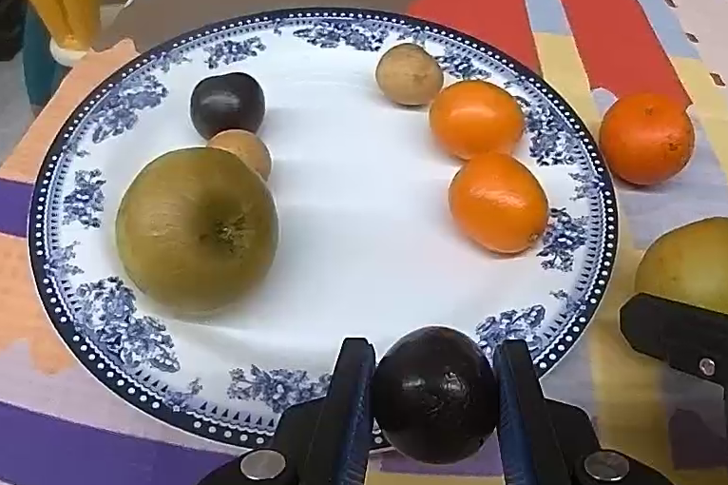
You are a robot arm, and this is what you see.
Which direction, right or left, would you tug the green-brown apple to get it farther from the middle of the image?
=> Left.
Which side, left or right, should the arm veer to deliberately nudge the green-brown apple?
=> Left.
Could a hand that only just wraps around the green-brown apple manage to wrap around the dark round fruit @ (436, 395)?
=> Yes.
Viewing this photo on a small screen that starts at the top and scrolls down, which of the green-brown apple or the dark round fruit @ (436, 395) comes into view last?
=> The dark round fruit.
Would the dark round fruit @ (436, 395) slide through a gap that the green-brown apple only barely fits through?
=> Yes.
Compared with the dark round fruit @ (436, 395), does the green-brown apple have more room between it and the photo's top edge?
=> No.
